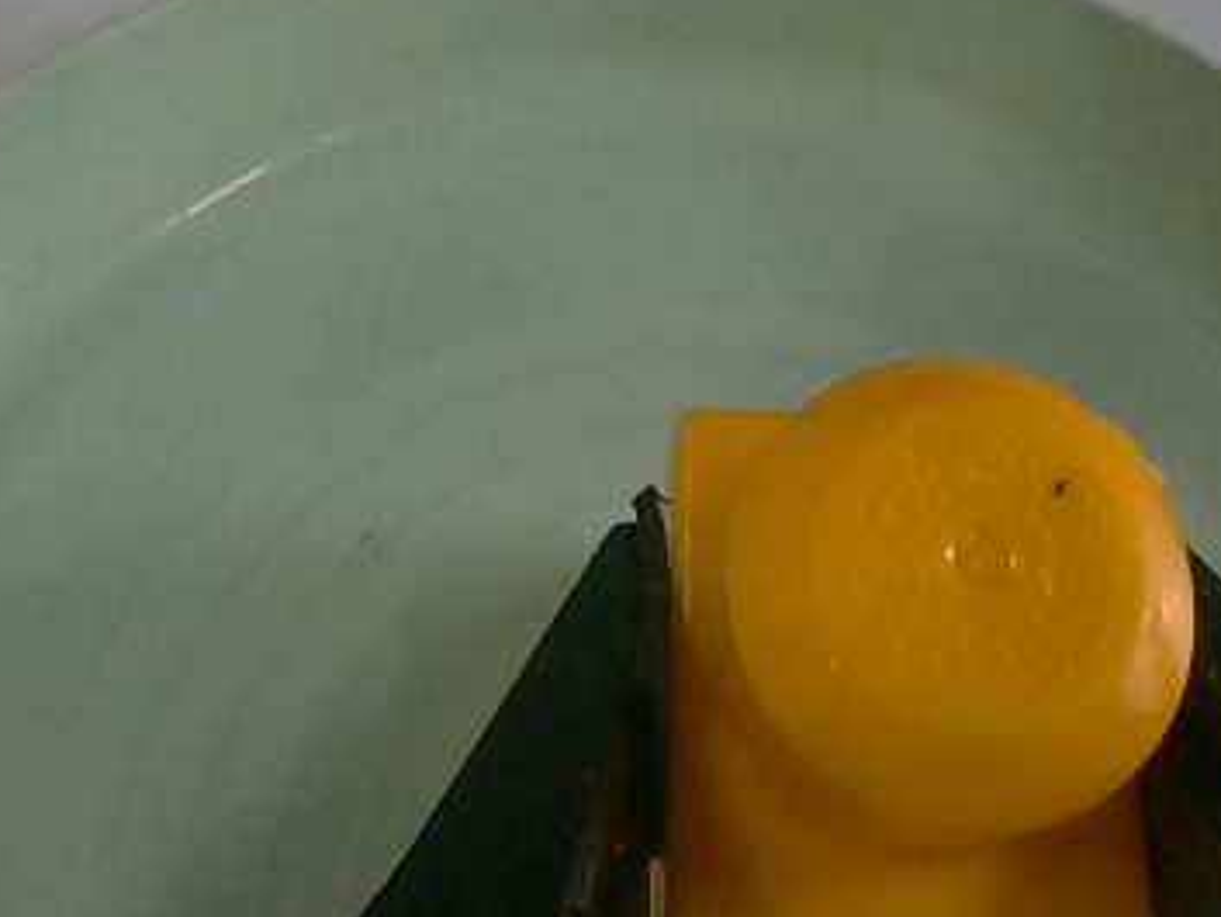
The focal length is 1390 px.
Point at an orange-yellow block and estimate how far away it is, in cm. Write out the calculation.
Location: (932, 565)
Endpoints: (672, 712), (1170, 712)
Apparent span = 1170 − 672 = 498 px
Actual span ≈ 2.8 cm
Distance = focal length × actual span / apparent span = 1390 × 2.8 / 498 = 7.8 cm
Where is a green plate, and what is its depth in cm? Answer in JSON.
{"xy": [102, 531], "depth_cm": 12.2}
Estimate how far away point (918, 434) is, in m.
0.075
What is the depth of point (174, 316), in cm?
13.0
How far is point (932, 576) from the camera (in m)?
0.072
